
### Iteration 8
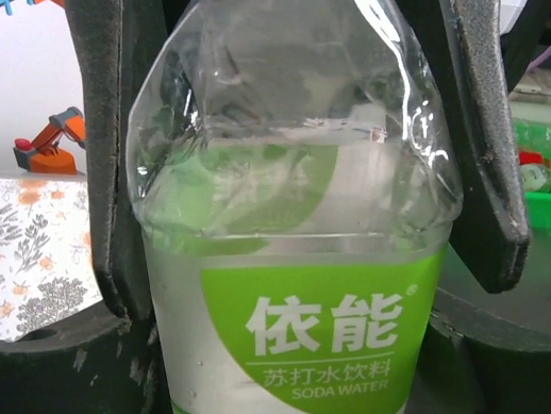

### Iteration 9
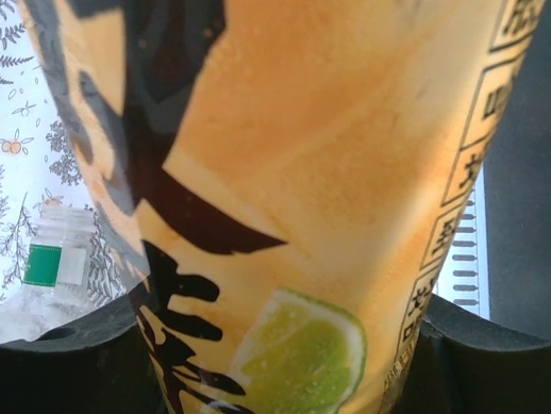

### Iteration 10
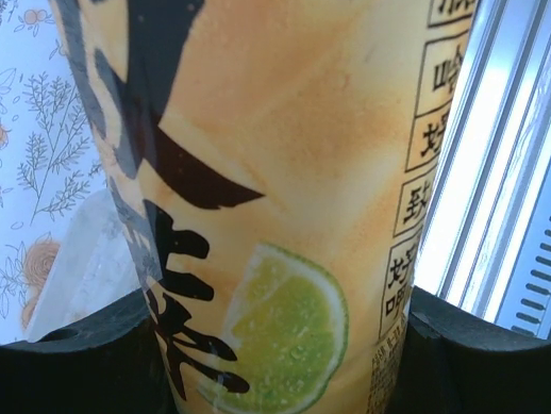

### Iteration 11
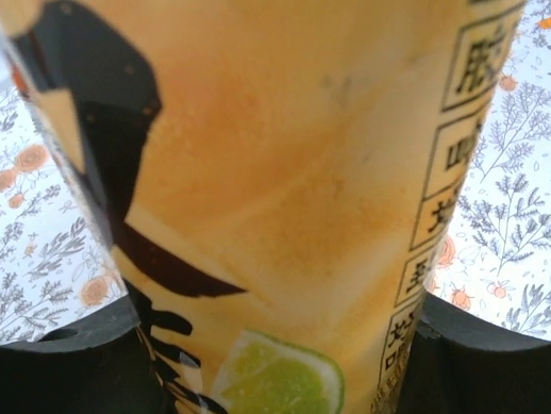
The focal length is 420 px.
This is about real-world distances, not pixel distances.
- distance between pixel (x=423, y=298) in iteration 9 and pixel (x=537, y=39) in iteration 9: 38.1 cm
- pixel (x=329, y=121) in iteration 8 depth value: 6.4 cm
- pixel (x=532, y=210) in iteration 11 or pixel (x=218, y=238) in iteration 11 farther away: Pixel (x=532, y=210) in iteration 11
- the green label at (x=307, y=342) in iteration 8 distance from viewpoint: 6.9 cm
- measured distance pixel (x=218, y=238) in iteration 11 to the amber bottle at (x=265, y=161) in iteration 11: 1.3 cm
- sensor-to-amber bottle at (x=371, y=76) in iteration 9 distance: 4.4 cm
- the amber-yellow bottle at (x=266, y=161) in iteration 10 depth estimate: 5.2 cm
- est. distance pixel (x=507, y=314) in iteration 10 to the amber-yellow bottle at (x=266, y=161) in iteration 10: 33.0 cm
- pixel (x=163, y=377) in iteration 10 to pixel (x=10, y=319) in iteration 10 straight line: 32.9 cm
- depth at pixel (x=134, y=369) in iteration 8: 7.7 cm
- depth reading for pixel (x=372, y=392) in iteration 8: 7.8 cm
